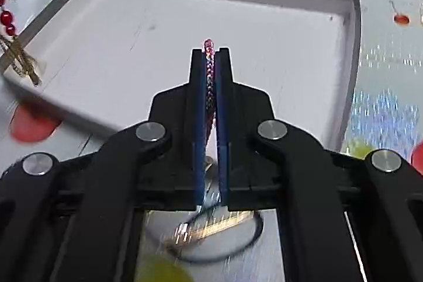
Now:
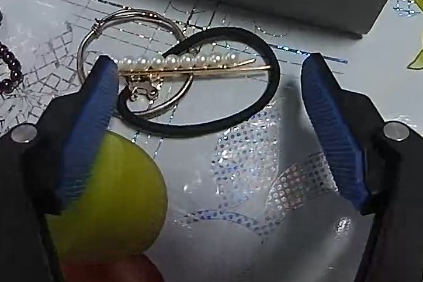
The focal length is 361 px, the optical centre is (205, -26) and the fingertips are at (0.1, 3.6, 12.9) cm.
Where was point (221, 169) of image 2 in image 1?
[228, 278]
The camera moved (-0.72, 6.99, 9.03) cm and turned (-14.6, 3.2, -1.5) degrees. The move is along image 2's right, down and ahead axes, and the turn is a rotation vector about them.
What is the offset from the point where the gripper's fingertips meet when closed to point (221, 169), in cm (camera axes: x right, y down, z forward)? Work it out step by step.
Same point in image 1: (228, 278)
Lens distortion: too large to triangulate
Estimated depth ~ 11.1 cm
Right of the camera ~ 0.5 cm
Down from the camera ~ 6.7 cm
From the fingertips = (right, down, depth) - fingertips = (0.5, 6.7, 11.1) - (0.1, 3.6, 12.9) = (0.4, 3.1, -1.8) cm
Would the fingertips close on that exact spot? no
